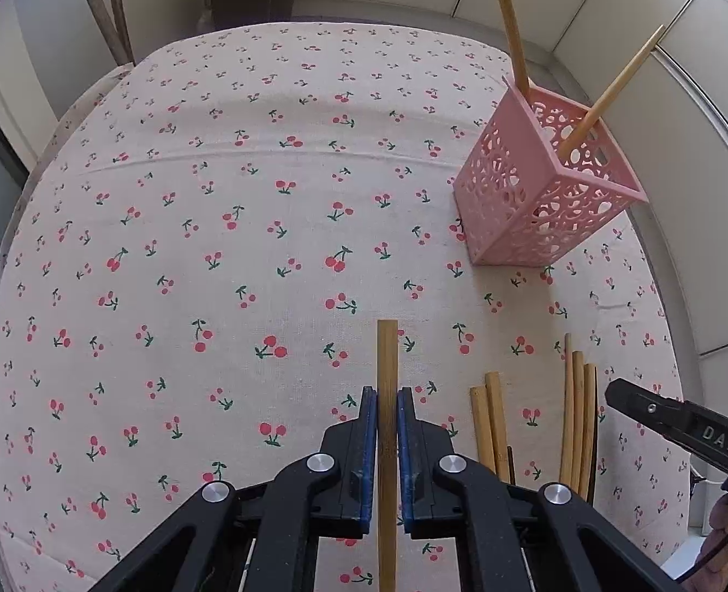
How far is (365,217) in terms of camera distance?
0.706 ft

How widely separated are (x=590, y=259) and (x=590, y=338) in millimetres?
73

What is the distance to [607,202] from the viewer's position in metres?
0.140

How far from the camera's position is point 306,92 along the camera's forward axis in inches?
9.73

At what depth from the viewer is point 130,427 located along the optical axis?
0.144 meters

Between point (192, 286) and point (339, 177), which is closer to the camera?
point (192, 286)

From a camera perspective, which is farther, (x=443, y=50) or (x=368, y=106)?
(x=443, y=50)

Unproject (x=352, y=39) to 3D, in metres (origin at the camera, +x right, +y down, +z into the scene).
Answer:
(-0.019, -0.291, 0.301)

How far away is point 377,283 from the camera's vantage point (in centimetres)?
19.9

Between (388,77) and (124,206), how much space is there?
254 mm

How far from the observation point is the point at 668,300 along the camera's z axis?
1.856ft

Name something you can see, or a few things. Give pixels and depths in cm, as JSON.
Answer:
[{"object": "pink perforated holder", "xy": [530, 189], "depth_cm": 14.3}, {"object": "single bamboo chopstick", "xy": [387, 357], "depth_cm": 12.2}, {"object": "cherry-print tablecloth", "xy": [225, 177], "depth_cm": 21.2}]

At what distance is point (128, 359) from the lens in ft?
0.520

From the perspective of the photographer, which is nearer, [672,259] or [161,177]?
[161,177]

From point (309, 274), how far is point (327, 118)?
13.8 centimetres

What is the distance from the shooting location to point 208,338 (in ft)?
0.563

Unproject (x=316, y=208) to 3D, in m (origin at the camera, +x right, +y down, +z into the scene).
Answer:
(-0.031, -0.056, 0.212)

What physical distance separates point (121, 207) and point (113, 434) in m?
0.155
